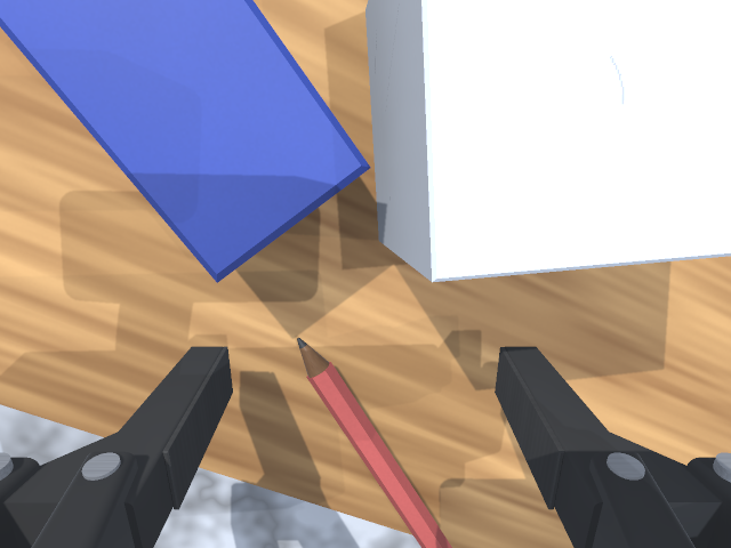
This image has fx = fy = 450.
1. What's the depth of the surface at (27, 320) in this frame, in cm? No need to be exact. Answer in JSON.
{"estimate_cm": 11}
2. Roughly how far is the cube seen at (549, 133) from the block seen at (194, 113) in the actual scene, in cm? No need to be exact. Answer in JSON.
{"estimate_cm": 6}
3. What is the distance between the camera and the block seen at (194, 113), in cm? No need to be exact. Answer in JSON.
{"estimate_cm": 8}
4. I'd like the distance from the camera to the cube seen at (549, 133). [cm] No need to be exact. Answer in JSON.
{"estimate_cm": 6}
5. Let me know the depth of the pencil seen at (371, 449). [cm] No need to be exact. Answer in JSON.
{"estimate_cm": 12}
6. Give me the range from the camera to the surface at (652, 407). [cm] No need to be exact. Answer in JSON.
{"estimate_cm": 13}
7. Checking: how far is the surface at (298, 8) from my camera right now, in cm? No need to be exact. Answer in JSON.
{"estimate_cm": 10}
8. Taking depth into account, what's the distance between the pencil seen at (371, 449) and the surface at (9, 80), in cm? No need to be exact. Answer in JSON.
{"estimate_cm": 12}
